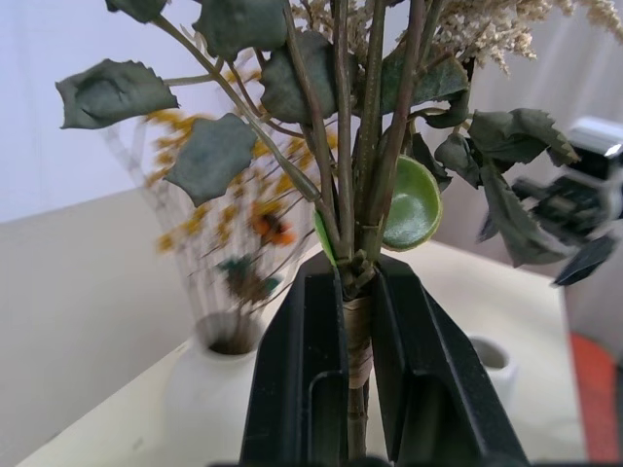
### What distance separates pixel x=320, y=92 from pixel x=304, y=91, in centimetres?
It comes to 0.4 centimetres.

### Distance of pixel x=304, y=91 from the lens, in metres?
0.085 metres, roughly.

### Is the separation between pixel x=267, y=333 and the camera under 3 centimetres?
No.

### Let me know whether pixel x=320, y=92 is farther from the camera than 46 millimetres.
Yes.

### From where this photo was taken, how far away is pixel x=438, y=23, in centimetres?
9.1 centimetres from the camera.

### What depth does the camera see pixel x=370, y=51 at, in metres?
Roughly 0.084 metres from the viewpoint.

